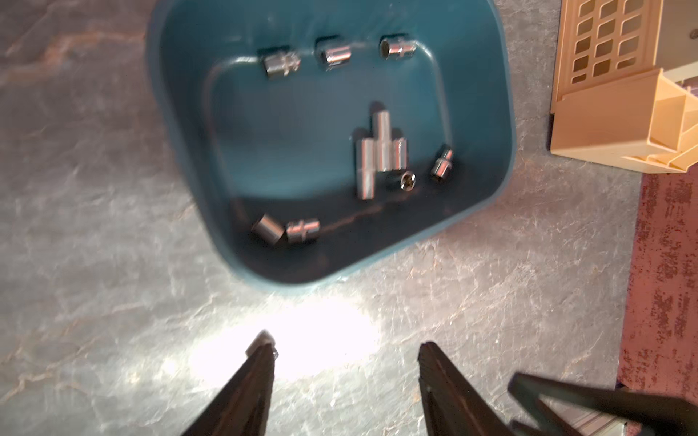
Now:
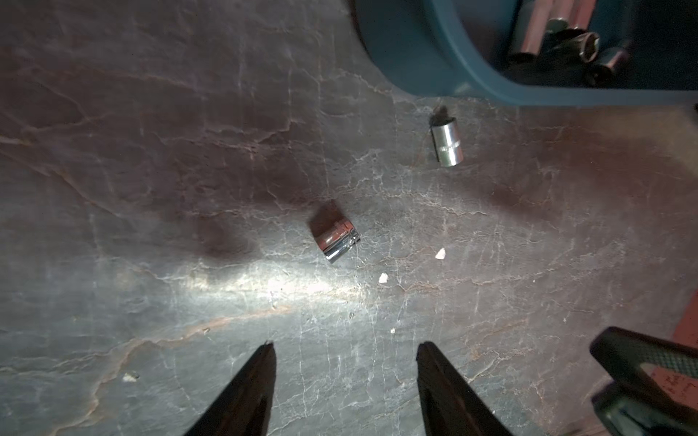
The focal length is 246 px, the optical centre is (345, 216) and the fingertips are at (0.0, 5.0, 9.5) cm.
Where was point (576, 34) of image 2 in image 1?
[400, 173]
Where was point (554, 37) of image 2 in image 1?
[389, 175]
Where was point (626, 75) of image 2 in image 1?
[460, 169]
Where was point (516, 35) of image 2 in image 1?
[358, 189]
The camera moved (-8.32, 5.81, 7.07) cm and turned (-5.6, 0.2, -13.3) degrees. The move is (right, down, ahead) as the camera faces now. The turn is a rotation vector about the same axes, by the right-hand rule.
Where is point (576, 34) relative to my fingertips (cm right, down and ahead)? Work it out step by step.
Match in image 1: (400, 173)
Lens distortion: small
With the camera's turn undone = (400, 173) rotated by (5.6, -0.2, 13.3) degrees = (412, 162)
Disparity in x = 412 − 576 = -164 px
Pixels from centre = 412 − 345 = 67 px
Depth = (focal length × move right − pixels from centre × move ahead) ÷ disparity = (246 × (-8.32) − 67 × 7.07) ÷ (-164) = (-2046.72 − 473.69) ÷ (-164) = -2520.41 ÷ (-164) = 15.4 cm
Right of the camera ≈ 14.5 cm
Down from the camera ≈ -10.8 cm
Offset = (right, down, depth) − fingertips = (14.5, -10.8, 15.4) − (0.0, 5.0, 9.5) = (14.5, -15.8, 5.9) cm
Is that point where the fingertips would close? no
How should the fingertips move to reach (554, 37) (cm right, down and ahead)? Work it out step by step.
Match in image 1: (389, 175)
Lens distortion: small
With the camera's turn undone = (389, 175) rotated by (5.6, -0.2, 13.3) degrees = (400, 162)
Disparity in x = 400 − 554 = -154 px
Pixels from centre = 400 − 345 = 55 px
Depth = (focal length × move right − pixels from centre × move ahead) ÷ disparity = (246 × (-8.32) − 55 × 7.07) ÷ (-154) = (-2046.72 − 388.85) ÷ (-154) = -2435.57 ÷ (-154) = 15.8 cm
Right of the camera ≈ 13.5 cm
Down from the camera ≈ -10.8 cm
Offset = (right, down, depth) − fingertips = (13.5, -10.8, 15.8) − (0.0, 5.0, 9.5) = (13.5, -15.8, 6.3) cm
Is that point where the fingertips would close? no
